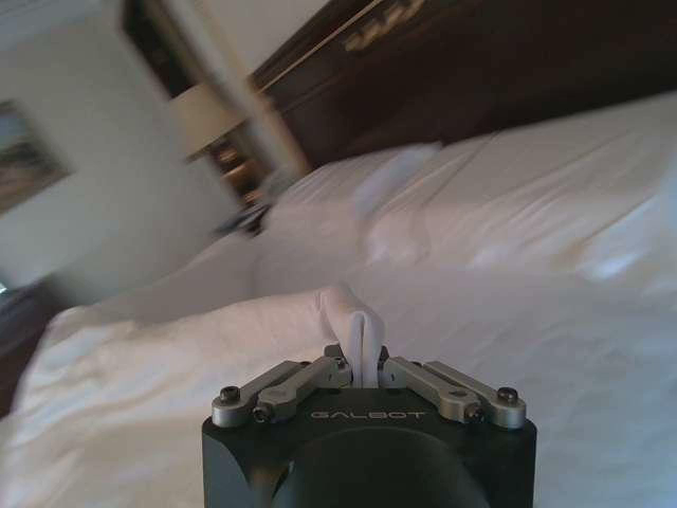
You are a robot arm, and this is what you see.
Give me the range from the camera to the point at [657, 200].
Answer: 23.5 in
